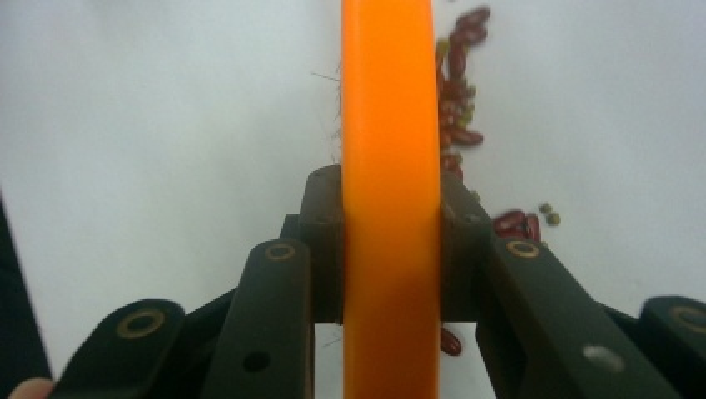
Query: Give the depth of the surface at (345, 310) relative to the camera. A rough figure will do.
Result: 3 in.
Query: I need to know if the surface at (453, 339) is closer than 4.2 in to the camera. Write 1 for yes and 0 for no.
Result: 0
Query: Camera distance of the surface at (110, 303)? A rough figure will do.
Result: 7 in.
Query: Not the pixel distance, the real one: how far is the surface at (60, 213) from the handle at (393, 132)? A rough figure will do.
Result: 8 in.
